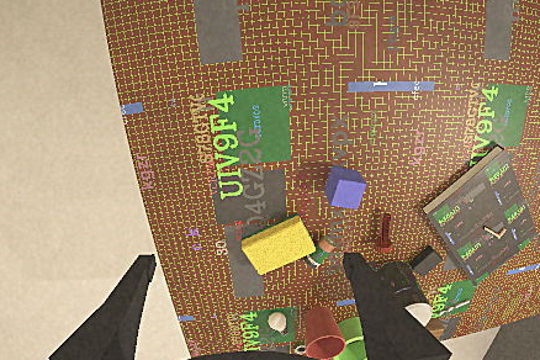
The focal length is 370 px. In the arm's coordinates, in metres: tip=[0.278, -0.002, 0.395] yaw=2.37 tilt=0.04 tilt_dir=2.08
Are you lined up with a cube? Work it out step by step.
Cube: pixel (344, 188)
Where the gripper would land: (238, 99)
Gap right in the image ≈ 0.135 m
Gap up in the image ≈ -0.106 m
Image right, in the arm's axes = (cos(yaw), sin(yaw)) = (cos(2.37), sin(2.37)) = (-0.717, 0.697)
Image up, in the arm's axes = (-sin(yaw), cos(yaw)) = (-0.697, -0.717)
Move = gap right × image right + gap up × image up = 0.135 × (-0.717, 0.697) + (-0.106) × (-0.697, -0.717) = (-0.023, 0.170) m
Goal = tip + move = (0.278, -0.002) + (-0.023, 0.170) = (0.255, 0.168) m
Distance to move = √((-0.023)² + 0.170²) = 0.172 m
Lined up (within 0.02 m)? 0.172 ≥ 0.02, so no
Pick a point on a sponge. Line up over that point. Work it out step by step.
Sponge: pixel (278, 244)
Where the gripper would land: (238, 99)
Gap right in the image ≈ 0.052 m
Gap up in the image ≈ -0.204 m
Image right, in the arm's axes = (cos(yaw), sin(yaw)) = (cos(2.37), sin(2.37)) = (-0.717, 0.697)
Image up, in the arm's axes = (-sin(yaw), cos(yaw)) = (-0.697, -0.717)
Move = gap right × image right + gap up × image up = 0.052 × (-0.717, 0.697) + (-0.204) × (-0.697, -0.717) = (0.105, 0.183) m
Goal = tip + move = (0.278, -0.002) + (0.105, 0.183) = (0.383, 0.181) m
Distance to move = √(0.105² + 0.183²) = 0.211 m
Lined up before the move (within 0.02 m)? 0.211 ≥ 0.02, so no
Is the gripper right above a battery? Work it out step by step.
Battery: pixel (321, 252)
Where the gripper would land: (238, 99)
Gap right in the image ≈ 0.119 m
Gap up in the image ≈ -0.223 m
Image right, in the arm's axes = (cos(yaw), sin(yaw)) = (cos(2.37), sin(2.37)) = (-0.717, 0.697)
Image up, in the arm's axes = (-sin(yaw), cos(yaw)) = (-0.697, -0.717)
Move = gap right × image right + gap up × image up = 0.119 × (-0.717, 0.697) + (-0.223) × (-0.697, -0.717) = (0.070, 0.243) m
Goal = tip + move = (0.278, -0.002) + (0.070, 0.243) = (0.348, 0.241) m
Distance to move = √(0.070² + 0.243²) = 0.253 m
Lined up (within 0.02 m)? 0.253 ≥ 0.02, so no
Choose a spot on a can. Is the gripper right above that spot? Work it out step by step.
Can: pixel (406, 289)
Where the gripper would land: (238, 99)
Gap right in the image ≈ 0.253 m
Gap up in the image ≈ -0.269 m
Image right, in the arm's axes = (cos(yaw), sin(yaw)) = (cos(2.37), sin(2.37)) = (-0.717, 0.697)
Image up, in the arm's axes = (-sin(yaw), cos(yaw)) = (-0.697, -0.717)
Move = gap right × image right + gap up × image up = 0.253 × (-0.717, 0.697) + (-0.269) × (-0.697, -0.717) = (0.006, 0.369) m
Goal = tip + move = (0.278, -0.002) + (0.006, 0.369) = (0.284, 0.367) m
Distance to move = √(0.006² + 0.369²) = 0.369 m
Lined up (within 0.02 m)? 0.369 ≥ 0.02, so no
